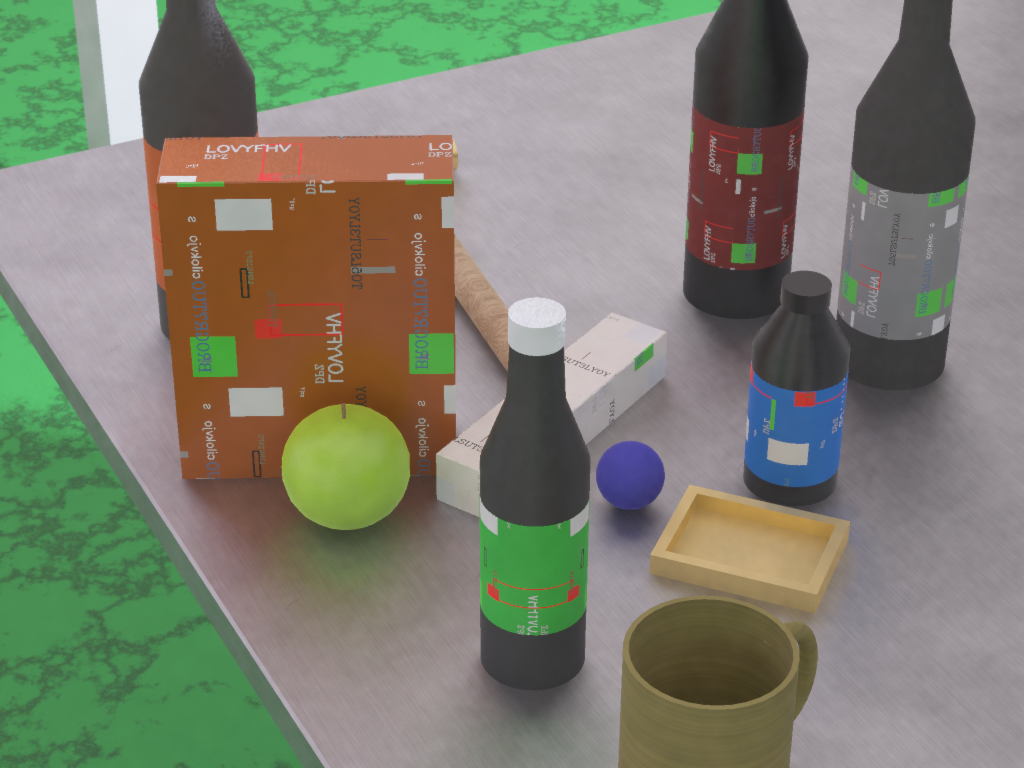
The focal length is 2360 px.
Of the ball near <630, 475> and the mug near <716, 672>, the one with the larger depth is the ball.
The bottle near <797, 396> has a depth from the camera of 1.4 m.
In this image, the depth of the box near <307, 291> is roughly 1.4 m.
